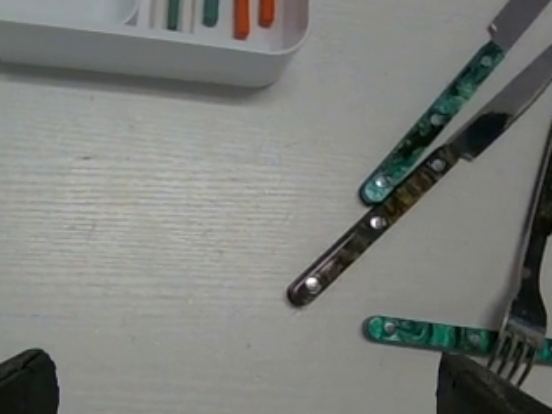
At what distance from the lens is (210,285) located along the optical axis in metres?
0.32

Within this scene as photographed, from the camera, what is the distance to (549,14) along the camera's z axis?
0.40 m

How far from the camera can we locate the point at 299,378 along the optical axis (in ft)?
1.06

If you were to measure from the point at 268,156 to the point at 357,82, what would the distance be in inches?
2.46

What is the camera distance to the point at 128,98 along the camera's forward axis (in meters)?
0.33

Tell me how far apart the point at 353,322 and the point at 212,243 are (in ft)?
0.26

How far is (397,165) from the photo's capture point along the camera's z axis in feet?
1.15

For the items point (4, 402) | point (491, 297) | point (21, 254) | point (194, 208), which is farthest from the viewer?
point (491, 297)

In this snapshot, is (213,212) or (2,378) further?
(213,212)

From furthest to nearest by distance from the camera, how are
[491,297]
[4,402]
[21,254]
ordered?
[491,297] > [21,254] > [4,402]

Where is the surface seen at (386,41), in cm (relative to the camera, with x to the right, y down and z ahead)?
(5.8, -8.5, 37.0)

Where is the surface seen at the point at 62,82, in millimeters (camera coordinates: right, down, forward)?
(-99, -57, 324)

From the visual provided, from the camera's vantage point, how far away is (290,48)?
33.3cm

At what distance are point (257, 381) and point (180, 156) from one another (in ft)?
0.37

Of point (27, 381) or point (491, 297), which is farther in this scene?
point (491, 297)

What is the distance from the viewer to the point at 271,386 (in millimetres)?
319

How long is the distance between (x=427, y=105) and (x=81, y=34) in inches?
6.99

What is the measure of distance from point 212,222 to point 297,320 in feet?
0.20

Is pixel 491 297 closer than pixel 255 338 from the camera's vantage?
No

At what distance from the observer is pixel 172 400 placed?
307mm

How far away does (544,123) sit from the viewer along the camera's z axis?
0.38 m

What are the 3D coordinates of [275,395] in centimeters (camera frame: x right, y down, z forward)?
(0.0, 9.0, 31.9)

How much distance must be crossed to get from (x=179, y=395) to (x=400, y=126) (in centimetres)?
17.6
